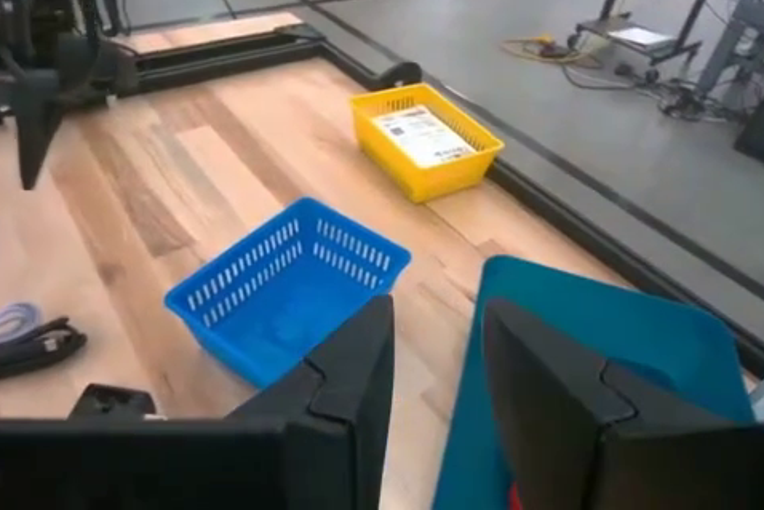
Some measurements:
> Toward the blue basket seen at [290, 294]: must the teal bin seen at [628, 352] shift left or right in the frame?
left
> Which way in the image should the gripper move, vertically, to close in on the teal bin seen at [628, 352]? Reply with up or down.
down
